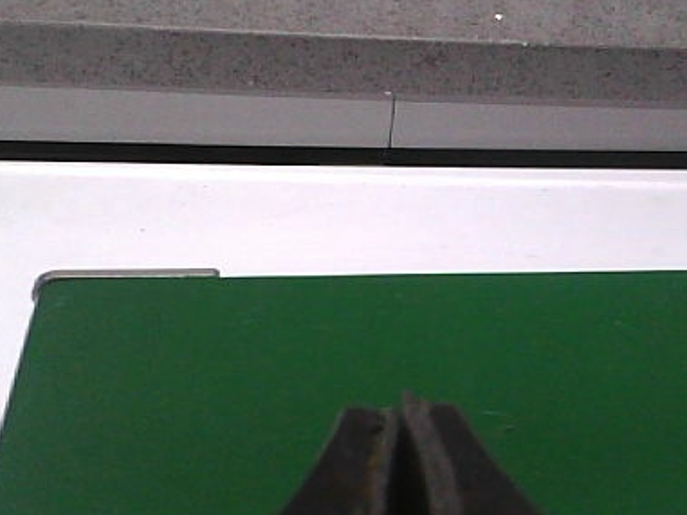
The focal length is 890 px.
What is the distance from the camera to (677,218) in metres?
0.566

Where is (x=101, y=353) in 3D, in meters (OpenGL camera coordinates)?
(-0.098, -0.039, -0.370)

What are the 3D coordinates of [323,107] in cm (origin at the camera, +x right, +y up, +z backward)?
(-1.2, 9.5, -56.4)

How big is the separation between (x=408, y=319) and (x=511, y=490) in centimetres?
30.4

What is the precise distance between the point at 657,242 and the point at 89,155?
14.32 inches

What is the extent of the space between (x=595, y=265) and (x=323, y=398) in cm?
24.1

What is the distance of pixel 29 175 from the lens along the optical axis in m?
0.563

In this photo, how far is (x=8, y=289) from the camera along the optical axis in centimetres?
48.8

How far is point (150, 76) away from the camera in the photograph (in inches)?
21.19

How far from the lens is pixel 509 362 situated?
37.5 cm

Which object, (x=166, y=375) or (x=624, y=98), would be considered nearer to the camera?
(x=166, y=375)

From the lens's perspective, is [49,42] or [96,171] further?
[96,171]

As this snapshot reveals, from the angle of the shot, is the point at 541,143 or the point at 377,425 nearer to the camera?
the point at 377,425

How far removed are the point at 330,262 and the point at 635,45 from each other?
0.229m

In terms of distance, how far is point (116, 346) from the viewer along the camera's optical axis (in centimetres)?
37.3

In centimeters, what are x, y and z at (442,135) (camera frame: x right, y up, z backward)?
(6.6, 8.1, -58.6)

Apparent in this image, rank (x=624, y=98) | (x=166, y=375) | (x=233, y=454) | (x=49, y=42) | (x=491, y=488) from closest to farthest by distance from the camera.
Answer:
(x=491, y=488), (x=233, y=454), (x=166, y=375), (x=49, y=42), (x=624, y=98)

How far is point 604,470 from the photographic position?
0.335m

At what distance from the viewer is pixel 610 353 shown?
38.1cm

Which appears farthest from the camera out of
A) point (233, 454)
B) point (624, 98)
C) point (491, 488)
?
point (624, 98)

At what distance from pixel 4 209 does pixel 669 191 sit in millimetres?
421

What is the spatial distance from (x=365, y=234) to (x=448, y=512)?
457 mm

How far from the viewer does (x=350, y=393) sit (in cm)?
36.0
